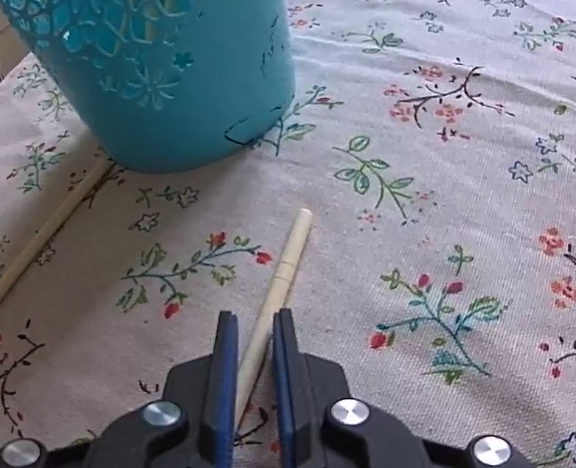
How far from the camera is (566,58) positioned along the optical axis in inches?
7.15

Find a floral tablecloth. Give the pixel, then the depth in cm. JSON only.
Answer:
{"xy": [515, 166], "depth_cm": 15.1}

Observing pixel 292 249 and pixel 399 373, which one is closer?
pixel 399 373

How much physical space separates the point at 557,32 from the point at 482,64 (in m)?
0.061

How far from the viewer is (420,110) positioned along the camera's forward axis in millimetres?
178

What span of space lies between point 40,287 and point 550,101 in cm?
22.5

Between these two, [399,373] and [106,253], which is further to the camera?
[106,253]

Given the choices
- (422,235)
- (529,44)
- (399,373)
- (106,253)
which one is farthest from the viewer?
(529,44)

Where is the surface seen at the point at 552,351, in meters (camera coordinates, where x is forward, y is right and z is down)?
(0.109, 0.075, 0.033)

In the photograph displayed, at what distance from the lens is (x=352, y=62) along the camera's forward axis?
0.206 m

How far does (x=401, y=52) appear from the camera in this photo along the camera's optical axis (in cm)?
20.4

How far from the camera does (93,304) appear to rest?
5.88 inches

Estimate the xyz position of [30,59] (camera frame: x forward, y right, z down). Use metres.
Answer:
(0.295, -0.201, -0.137)

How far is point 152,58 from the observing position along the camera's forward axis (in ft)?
0.450

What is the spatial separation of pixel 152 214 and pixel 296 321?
76mm

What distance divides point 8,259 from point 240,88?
12.4 cm

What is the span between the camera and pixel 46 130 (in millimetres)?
225

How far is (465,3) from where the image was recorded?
22.5 centimetres
